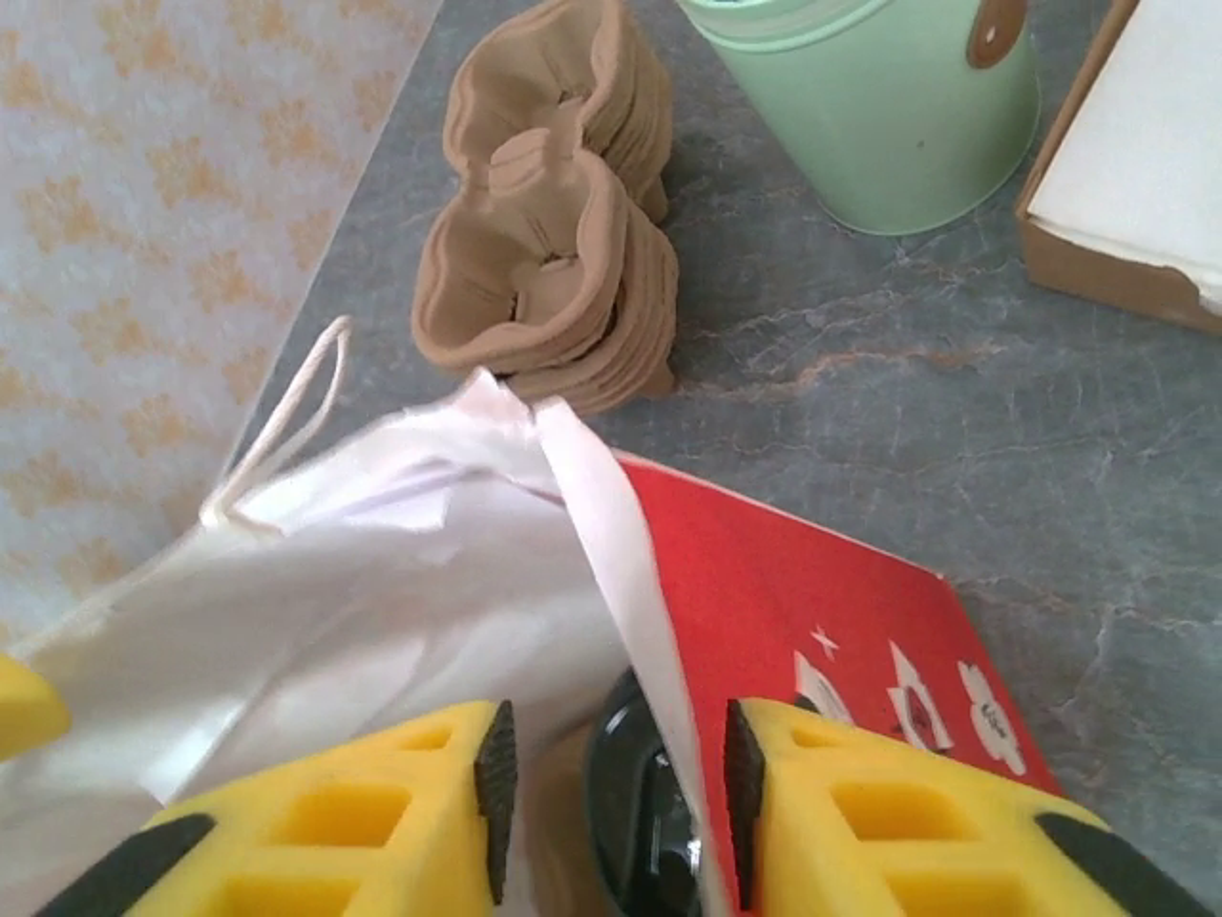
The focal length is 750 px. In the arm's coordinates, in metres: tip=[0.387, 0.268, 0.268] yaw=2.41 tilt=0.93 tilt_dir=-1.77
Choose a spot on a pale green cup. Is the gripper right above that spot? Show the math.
Pale green cup: at (902, 132)
Where the gripper would land: (975, 703)
Gap right in the picture ≈ 0.015 m, ignoring height (the point only appears left of the landing spot because of the viewpoint)
Gap up in the picture ≈ 0.206 m
Picture right, in the arm's axes = (cos(yaw), sin(yaw)) = (cos(2.41), sin(2.41)) = (-0.744, 0.668)
Picture up, in the arm's axes = (-sin(yaw), cos(yaw)) = (-0.668, -0.744)
Move = gap right × picture right + gap up × picture up = 0.015 × (-0.744, 0.668) + 0.206 × (-0.668, -0.744) = (-0.149, -0.143) m
New position = tip + move = (0.387, 0.268) + (-0.149, -0.143) = (0.238, 0.125) m
Length of the move = √((-0.149)² + (-0.143)²) = 0.207 m
Lined up (within 0.02 m)? 0.207 ≥ 0.02, so no
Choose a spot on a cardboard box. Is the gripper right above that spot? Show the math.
Cardboard box: at (1062, 266)
Where the gripper would land: (975, 703)
Gap right in the picture ≈ 0.057 m
Gap up in the picture ≈ 0.157 m
Picture right, in the arm's axes = (cos(yaw), sin(yaw)) = (cos(2.41), sin(2.41)) = (-0.744, 0.668)
Picture up, in the arm's axes = (-sin(yaw), cos(yaw)) = (-0.668, -0.744)
Move = gap right × picture right + gap up × picture up = 0.057 × (-0.744, 0.668) + 0.157 × (-0.668, -0.744) = (-0.147, -0.079) m
New position = tip + move = (0.387, 0.268) + (-0.147, -0.079) = (0.240, 0.189) m
Length of the move = √((-0.147)² + (-0.079)²) = 0.167 m
Lined up (within 0.02 m)? 0.167 ≥ 0.02, so no
